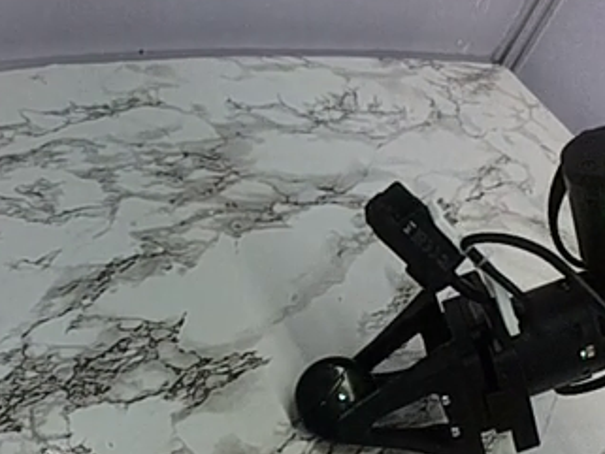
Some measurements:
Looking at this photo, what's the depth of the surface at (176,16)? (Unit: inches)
23.1 inches.
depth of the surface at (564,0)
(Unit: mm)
805 millimeters.
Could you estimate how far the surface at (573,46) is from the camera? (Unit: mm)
810 millimeters.
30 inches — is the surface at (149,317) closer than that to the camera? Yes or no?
Yes.
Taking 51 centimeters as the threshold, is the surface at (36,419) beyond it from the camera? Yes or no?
No.
